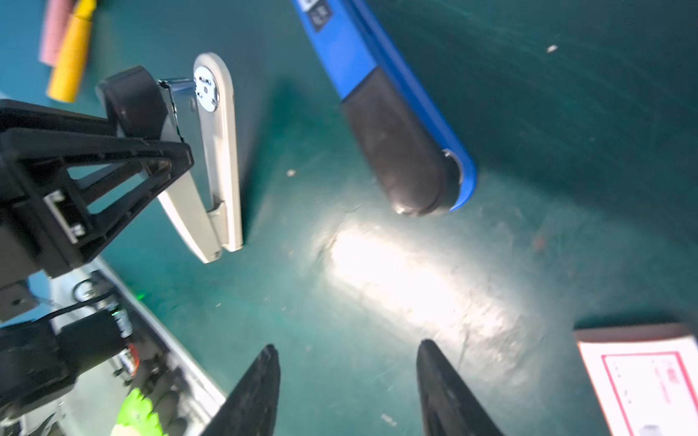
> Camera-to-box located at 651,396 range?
13.3 cm
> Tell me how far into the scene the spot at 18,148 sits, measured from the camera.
10.5 cm
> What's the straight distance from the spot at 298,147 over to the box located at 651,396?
22.7 cm
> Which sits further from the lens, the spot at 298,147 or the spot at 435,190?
the spot at 298,147
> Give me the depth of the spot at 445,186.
11.4 cm
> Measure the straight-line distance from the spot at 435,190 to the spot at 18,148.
16.5 cm
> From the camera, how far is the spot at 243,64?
22.1 cm
